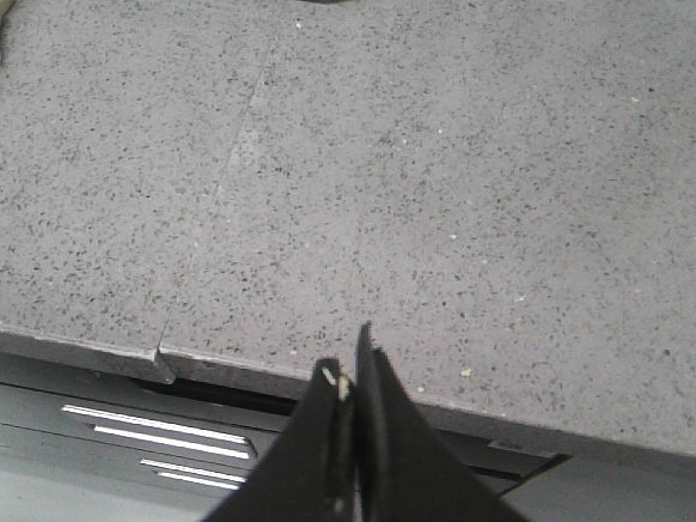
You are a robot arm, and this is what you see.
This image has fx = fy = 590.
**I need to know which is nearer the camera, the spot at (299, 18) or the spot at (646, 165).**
The spot at (646, 165), by the look of it.

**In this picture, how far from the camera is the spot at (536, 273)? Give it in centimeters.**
29.5 cm.

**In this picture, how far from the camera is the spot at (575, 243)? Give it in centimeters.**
30.4 cm or so.

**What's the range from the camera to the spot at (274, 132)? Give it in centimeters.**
33.3 cm or so.

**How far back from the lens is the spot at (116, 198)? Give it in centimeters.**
Estimated at 30.9 cm.

